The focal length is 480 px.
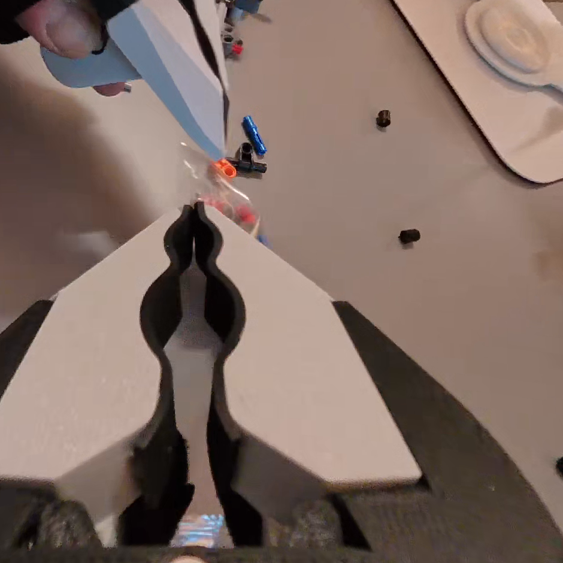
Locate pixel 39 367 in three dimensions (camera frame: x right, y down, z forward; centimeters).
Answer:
(-4.0, 1.4, 7.4)

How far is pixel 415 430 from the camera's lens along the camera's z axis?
0.251 feet

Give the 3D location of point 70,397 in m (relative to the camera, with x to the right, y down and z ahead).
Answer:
(-0.033, 0.018, 0.071)

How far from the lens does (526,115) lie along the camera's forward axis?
0.38m

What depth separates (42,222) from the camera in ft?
0.65

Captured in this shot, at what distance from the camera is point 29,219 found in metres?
0.20

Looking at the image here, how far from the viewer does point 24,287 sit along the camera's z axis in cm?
18.5

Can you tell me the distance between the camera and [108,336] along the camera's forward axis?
3.23 inches

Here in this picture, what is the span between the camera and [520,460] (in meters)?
0.27

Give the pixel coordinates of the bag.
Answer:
(220, 199)

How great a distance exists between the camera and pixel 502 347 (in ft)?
0.95
